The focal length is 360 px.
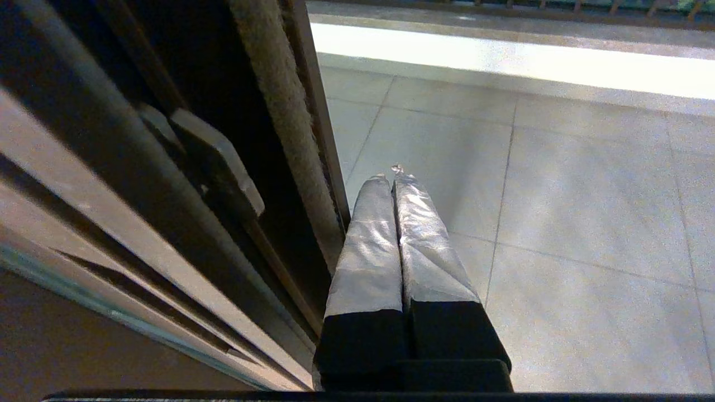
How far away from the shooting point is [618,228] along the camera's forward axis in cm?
123.4

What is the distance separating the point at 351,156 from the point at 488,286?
0.738m

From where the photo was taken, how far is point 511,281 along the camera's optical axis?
1.181 m

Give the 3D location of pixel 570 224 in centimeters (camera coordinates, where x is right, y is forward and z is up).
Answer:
(74.6, 126.2, -5.6)

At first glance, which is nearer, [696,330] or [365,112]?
[696,330]

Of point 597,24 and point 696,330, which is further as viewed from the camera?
point 597,24

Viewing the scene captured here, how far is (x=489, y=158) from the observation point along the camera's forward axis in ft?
4.738

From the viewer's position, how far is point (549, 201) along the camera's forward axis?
4.313ft

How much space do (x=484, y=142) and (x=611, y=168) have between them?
47.5 centimetres

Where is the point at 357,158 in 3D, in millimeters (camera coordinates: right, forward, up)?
(0, 1515, 204)

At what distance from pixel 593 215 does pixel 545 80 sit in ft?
2.250

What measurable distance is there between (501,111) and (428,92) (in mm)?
333

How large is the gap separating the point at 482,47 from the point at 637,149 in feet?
2.434

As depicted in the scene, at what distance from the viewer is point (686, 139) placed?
138.7cm

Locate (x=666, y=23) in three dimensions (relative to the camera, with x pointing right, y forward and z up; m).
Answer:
(1.151, 1.334, 0.690)

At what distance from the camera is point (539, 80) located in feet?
5.294

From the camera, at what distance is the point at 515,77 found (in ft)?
5.417

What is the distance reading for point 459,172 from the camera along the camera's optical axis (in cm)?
142.4

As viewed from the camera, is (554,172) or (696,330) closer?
(696,330)

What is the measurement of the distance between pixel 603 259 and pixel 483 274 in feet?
1.292

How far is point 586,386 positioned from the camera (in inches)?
38.26
